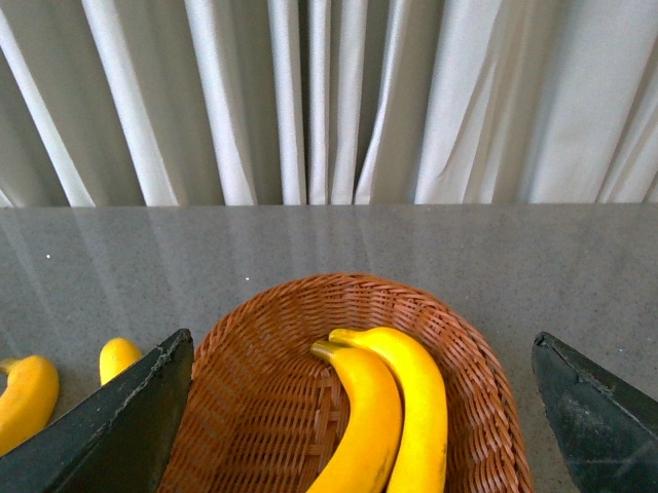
the wicker basket seen at (265, 416) left-right offset relative to the gripper (centimetres; count right as positive):
-6.0
remaining end effector advance to the wicker basket seen at (265, 416) (centimetres):
14.4
in-hand camera vertical offset from the tool axis to the wicker basket seen at (265, 416) (centimetres; use signs: + is down):
+21.3
